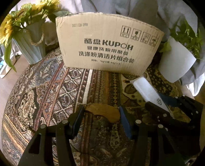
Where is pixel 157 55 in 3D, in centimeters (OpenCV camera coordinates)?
(26.3, -13.5, 29.0)

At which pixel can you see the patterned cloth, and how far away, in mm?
(50, 89), 166 mm

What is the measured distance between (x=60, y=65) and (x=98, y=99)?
0.546 ft

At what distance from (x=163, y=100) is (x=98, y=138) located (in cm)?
14.5

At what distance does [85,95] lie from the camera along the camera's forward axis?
166 mm

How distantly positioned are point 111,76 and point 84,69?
79 millimetres

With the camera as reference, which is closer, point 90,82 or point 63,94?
point 63,94

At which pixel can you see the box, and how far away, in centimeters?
(106, 46), 15.4 centimeters

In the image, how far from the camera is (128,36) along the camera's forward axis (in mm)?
127

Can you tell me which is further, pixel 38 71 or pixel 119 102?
pixel 38 71

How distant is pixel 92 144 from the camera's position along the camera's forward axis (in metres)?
0.10

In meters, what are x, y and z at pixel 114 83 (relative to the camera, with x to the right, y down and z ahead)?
(0.029, 0.001, 0.195)

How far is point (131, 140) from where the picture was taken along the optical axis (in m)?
0.11

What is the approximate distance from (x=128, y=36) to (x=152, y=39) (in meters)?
0.05

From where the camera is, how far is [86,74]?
205mm

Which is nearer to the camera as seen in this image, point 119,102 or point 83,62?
point 119,102

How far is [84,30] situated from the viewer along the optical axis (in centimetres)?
12.5

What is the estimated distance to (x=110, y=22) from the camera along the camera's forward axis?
109mm

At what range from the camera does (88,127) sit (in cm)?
12.5
